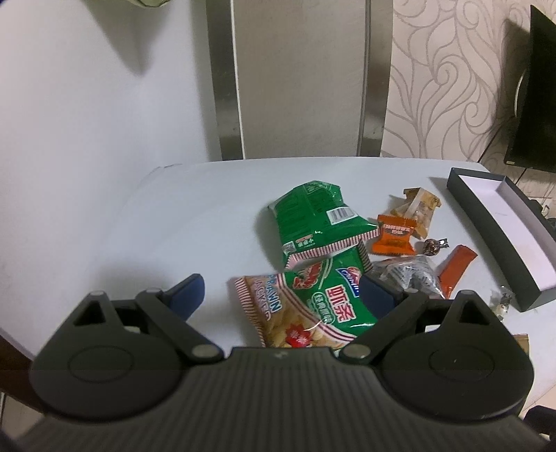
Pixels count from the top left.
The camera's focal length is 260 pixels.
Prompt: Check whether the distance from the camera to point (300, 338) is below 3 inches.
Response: no

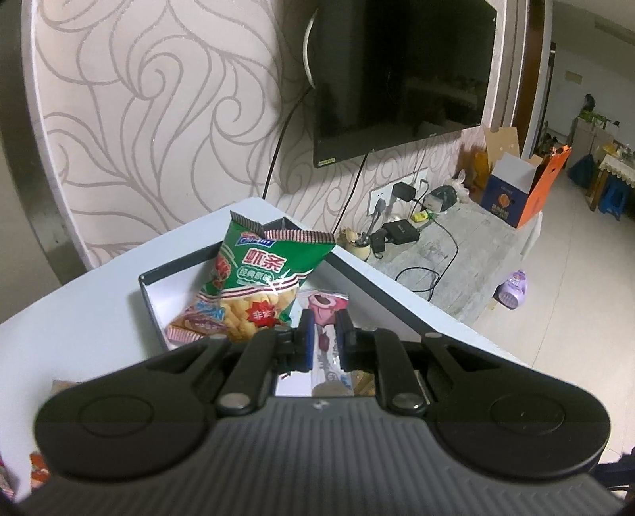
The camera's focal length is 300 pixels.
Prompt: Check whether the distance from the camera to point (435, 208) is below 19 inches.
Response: no

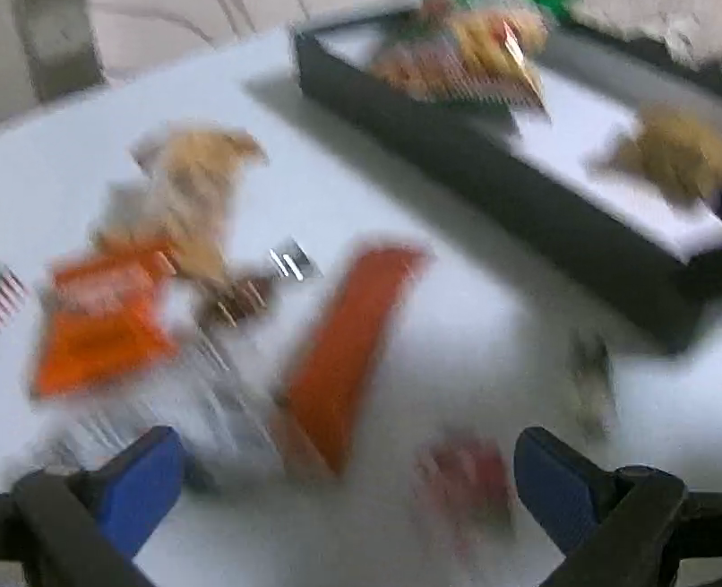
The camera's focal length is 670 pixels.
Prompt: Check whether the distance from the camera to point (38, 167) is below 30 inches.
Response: yes

